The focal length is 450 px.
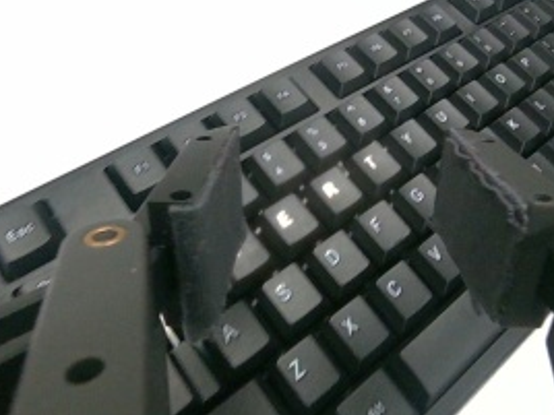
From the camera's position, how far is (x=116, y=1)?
0.687ft

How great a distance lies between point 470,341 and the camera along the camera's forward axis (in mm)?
129

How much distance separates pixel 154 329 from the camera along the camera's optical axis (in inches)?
2.52

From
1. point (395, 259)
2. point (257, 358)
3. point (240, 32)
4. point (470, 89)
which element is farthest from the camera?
point (240, 32)

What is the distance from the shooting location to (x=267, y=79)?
0.170 metres

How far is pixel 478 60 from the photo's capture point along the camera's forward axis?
0.187 m

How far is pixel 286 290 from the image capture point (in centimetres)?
13.1

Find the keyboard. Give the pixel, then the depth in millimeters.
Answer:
[449, 112], 170 millimeters

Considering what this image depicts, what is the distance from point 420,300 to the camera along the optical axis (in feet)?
0.439

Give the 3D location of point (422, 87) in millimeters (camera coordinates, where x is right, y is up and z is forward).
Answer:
(59, 48, 175)

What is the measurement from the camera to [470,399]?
0.444ft

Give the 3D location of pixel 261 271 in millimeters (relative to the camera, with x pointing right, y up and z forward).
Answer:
(-4, -19, 134)

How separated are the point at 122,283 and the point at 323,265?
0.077 meters

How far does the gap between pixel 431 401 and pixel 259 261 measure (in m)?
0.062

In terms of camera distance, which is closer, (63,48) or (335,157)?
(335,157)

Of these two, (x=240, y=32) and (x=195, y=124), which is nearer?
(x=195, y=124)

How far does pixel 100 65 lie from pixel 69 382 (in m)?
0.163

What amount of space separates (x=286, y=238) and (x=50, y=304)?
0.266 feet
